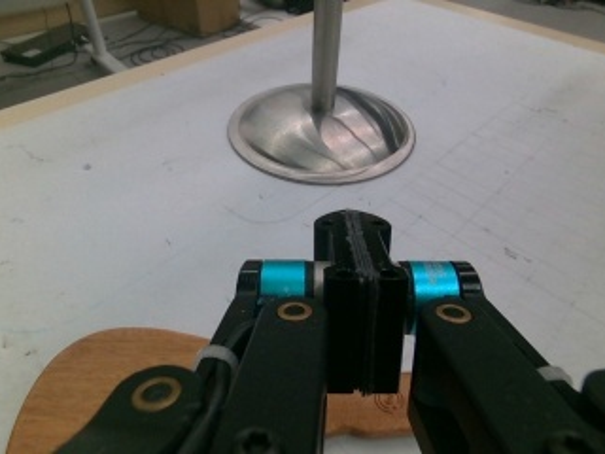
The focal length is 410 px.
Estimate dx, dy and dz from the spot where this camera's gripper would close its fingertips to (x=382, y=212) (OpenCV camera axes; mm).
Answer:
(40, -17, 149)

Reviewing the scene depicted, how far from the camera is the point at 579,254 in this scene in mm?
240

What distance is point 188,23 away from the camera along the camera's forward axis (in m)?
2.103

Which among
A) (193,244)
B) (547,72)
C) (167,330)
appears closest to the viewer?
(167,330)

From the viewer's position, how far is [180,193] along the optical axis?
27.2 cm

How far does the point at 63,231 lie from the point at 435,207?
0.757ft

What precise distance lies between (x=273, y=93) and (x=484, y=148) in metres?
0.182

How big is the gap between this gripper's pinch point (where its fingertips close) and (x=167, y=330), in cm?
12.3

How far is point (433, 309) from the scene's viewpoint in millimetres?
67

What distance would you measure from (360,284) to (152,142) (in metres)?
0.282

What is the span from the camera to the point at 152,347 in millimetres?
186

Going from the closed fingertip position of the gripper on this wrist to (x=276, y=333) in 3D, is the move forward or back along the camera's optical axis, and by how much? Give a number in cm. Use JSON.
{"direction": "back", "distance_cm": 5.4}

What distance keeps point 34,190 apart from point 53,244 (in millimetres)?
58

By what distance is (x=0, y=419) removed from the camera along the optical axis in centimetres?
16.9

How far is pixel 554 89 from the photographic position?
1.304ft

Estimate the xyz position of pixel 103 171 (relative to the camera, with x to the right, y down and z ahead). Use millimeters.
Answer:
(-139, -39, 287)

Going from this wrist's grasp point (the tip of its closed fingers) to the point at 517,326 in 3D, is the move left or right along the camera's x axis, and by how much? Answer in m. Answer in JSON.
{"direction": "right", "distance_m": 0.097}

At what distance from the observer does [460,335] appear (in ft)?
0.197

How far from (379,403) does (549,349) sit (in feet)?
0.304

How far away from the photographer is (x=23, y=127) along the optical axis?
1.065ft

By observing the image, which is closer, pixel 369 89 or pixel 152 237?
pixel 152 237

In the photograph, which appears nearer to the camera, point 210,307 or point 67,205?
point 210,307

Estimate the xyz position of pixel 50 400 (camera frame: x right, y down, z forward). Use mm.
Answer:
(-104, 71, 169)

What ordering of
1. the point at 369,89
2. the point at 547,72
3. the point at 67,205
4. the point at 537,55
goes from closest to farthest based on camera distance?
1. the point at 67,205
2. the point at 369,89
3. the point at 547,72
4. the point at 537,55

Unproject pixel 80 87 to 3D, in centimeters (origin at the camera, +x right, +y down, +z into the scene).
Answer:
(-20.2, -12.7, 37.4)

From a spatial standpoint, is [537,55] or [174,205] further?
[537,55]

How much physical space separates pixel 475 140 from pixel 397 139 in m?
0.065
